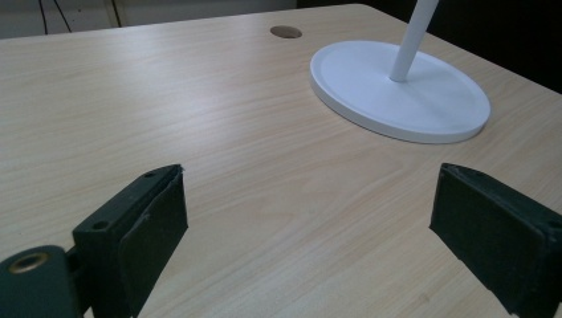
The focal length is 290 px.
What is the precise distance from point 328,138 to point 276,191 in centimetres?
8.1

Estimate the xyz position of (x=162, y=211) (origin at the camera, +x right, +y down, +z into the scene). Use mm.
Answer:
(-33, 14, 79)

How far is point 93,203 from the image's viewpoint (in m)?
0.190

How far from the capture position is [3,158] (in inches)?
8.24

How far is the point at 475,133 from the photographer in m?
0.285

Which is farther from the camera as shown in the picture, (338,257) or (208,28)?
(208,28)

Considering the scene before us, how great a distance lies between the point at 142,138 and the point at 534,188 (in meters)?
0.338

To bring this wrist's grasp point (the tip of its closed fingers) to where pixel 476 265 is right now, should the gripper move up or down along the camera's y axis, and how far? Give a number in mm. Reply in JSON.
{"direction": "down", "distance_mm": 21}

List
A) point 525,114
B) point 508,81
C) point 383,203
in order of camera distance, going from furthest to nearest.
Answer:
point 508,81
point 525,114
point 383,203

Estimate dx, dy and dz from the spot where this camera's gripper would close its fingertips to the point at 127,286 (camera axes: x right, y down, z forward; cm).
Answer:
(-4.3, 2.0, -5.1)

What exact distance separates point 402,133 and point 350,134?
4.8cm

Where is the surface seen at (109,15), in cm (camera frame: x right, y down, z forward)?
(-71.9, -60.3, 119.2)

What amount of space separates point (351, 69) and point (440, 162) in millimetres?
152

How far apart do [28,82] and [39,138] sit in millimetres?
93

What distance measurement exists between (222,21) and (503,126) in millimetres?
394

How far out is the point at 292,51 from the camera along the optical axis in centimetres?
38.8

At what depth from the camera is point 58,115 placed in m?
0.249

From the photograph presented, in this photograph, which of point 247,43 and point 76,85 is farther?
point 247,43

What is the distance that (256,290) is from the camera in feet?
0.531

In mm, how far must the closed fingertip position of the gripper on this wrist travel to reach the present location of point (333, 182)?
118

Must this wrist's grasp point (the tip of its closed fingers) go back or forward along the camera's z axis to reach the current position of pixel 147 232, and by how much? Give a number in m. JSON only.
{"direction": "back", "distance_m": 0.042}

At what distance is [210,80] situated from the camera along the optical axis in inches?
12.39

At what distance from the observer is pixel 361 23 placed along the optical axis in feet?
1.627

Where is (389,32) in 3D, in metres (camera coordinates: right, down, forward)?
(0.180, -0.212, 0.479)

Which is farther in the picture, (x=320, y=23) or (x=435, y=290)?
(x=320, y=23)

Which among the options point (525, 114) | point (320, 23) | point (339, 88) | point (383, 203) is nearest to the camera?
point (383, 203)

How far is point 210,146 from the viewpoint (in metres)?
0.241
